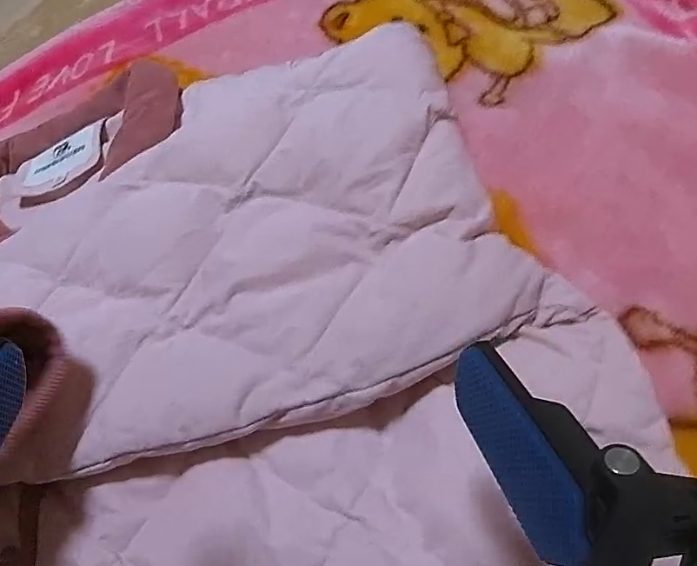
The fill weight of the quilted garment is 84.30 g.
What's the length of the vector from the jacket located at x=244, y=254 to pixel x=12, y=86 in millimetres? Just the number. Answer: 516
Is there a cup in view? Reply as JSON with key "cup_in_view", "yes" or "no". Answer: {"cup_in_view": "no"}
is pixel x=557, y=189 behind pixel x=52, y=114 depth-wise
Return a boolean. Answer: false
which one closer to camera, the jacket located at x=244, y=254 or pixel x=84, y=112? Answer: jacket located at x=244, y=254
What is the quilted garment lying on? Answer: The quilted garment is lying on a pink blanket with yellow cartoon figures.
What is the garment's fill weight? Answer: 84.30 g
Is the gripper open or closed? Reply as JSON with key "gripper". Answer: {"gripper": "open"}
